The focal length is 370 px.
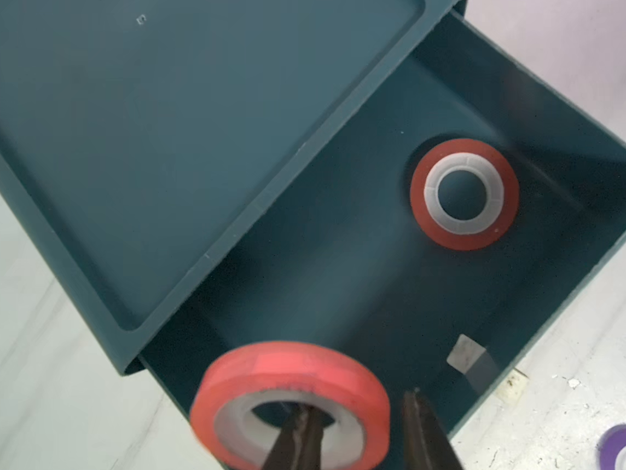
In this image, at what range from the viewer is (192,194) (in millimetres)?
146

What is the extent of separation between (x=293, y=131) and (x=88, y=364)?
1.269 ft

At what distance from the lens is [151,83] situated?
15.6cm

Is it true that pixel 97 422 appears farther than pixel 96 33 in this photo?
Yes

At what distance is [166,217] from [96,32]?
8.8 cm

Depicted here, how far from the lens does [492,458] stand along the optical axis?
1.007 ft

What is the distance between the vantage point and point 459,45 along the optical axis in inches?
5.77

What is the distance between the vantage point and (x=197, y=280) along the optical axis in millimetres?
138

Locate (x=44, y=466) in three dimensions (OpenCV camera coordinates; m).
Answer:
(-0.266, 0.214, 0.417)

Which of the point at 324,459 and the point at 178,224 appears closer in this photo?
the point at 324,459

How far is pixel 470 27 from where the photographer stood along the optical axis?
0.428ft

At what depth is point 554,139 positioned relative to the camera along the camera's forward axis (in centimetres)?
15.0

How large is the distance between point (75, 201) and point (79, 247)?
19 millimetres

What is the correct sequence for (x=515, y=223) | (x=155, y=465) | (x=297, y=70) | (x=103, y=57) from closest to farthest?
(x=297, y=70)
(x=103, y=57)
(x=515, y=223)
(x=155, y=465)

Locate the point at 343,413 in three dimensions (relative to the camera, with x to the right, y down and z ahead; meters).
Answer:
(0.008, 0.041, 0.094)

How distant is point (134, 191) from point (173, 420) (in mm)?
298

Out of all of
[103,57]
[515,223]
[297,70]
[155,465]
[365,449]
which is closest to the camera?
[365,449]

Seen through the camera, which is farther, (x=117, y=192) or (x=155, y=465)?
(x=155, y=465)

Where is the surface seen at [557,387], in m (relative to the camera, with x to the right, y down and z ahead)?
(0.203, 0.117, 0.297)

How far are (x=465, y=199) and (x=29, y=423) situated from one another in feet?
1.582

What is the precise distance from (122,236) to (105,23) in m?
0.090

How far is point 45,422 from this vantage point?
42.1 cm

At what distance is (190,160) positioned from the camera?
0.148 meters
